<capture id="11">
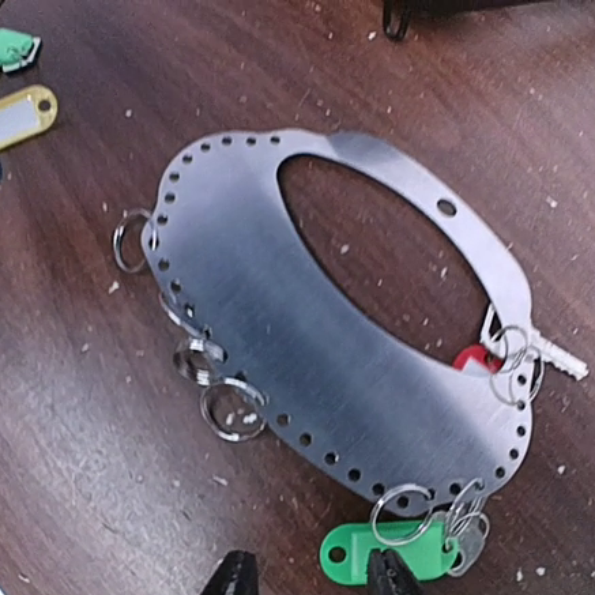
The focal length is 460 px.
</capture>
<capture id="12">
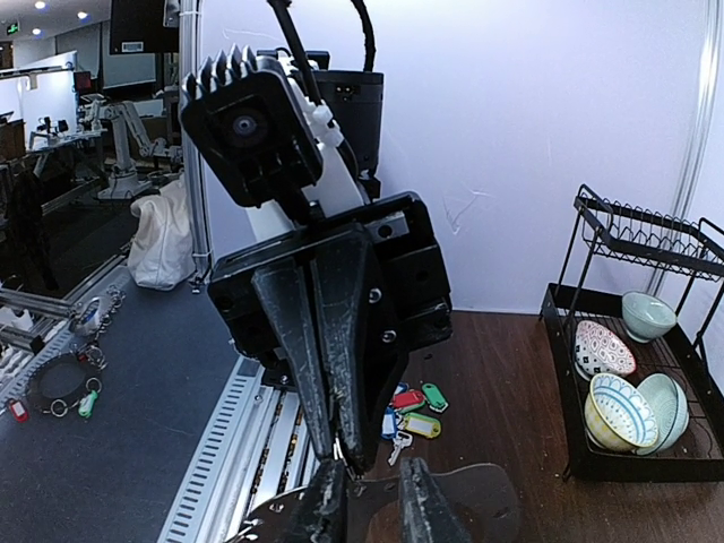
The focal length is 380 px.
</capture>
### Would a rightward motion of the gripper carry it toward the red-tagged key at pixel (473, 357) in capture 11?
yep

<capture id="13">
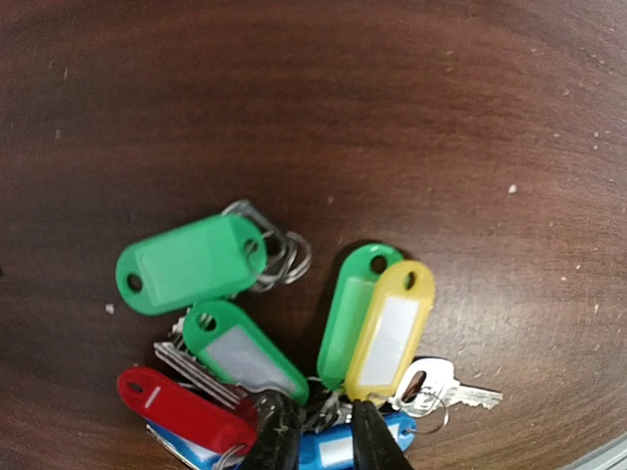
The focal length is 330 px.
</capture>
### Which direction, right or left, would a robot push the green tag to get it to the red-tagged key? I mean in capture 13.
left

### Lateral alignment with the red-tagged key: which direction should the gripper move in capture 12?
right

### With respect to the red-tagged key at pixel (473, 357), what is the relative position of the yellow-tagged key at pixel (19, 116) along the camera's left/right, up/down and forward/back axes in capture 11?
left: 7.7 inches, up: 4.3 inches, forward: 0.2 inches

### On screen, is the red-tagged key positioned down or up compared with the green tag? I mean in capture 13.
down

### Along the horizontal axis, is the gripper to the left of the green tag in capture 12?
yep

